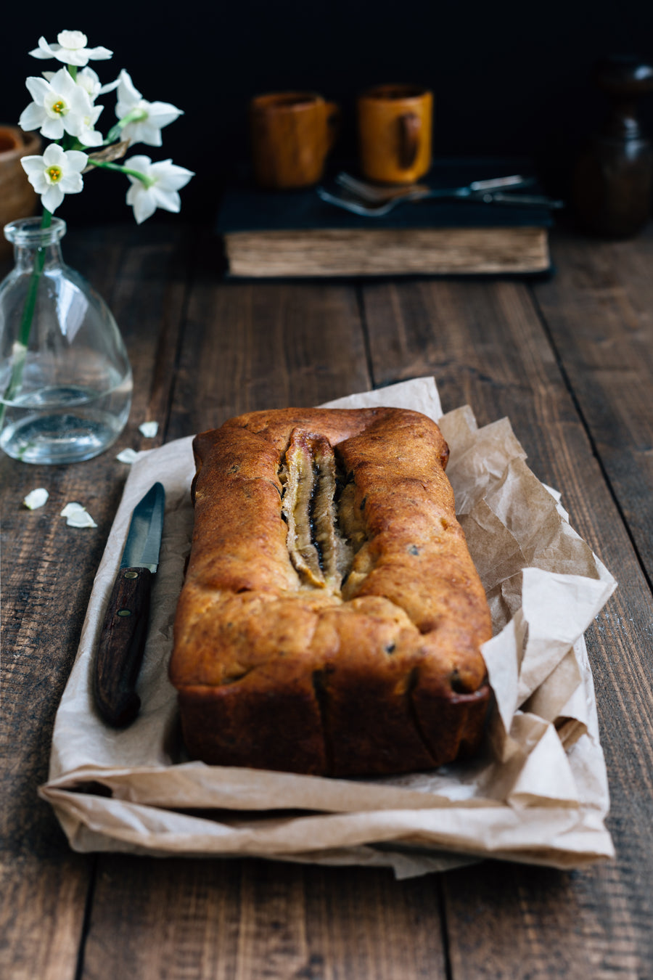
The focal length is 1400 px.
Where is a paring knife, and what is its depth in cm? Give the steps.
Pixel: (128, 615)
Opposite edges: (109, 722), (156, 483)
Size in the image = √((156 − 109)² + (722 − 483)²) = 244 px
Physical size ≈ 10.8 cm
Depth = focal length × physical size ÷ size in the image = 1400 × 10.8 ÷ 244 = 62.0 cm
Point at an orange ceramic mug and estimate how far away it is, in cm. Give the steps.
Pixel: (395, 132)
Opposite edges: (392, 182), (397, 86)
Size in the image = √((397 − 392)² + (182 − 86)²) = 96 px
Physical size ≈ 6.8 cm
Depth = focal length × physical size ÷ size in the image = 1400 × 6.8 ÷ 96 = 99.2 cm
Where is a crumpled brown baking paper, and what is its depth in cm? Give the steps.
Pixel: (368, 814)
Opposite edges: (43, 786), (583, 644)
Size in the image = √((583 − 43)² + (786 − 644)²) = 558 px
Physical size ≈ 22.5 cm
Depth = focal length × physical size ÷ size in the image = 1400 × 22.5 ÷ 558 = 56.5 cm
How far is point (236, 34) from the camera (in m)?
1.03
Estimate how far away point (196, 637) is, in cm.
57.0
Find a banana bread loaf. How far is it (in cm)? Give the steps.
Pixel: (329, 599)
Opposite edges: (311, 411), (344, 775)
Size in the image = √((344 − 311)² + (775 − 411)²) = 365 px
Physical size ≈ 15.0 cm
Depth = focal length × physical size ÷ size in the image = 1400 × 15.0 ÷ 365 = 57.5 cm
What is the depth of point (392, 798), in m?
0.55
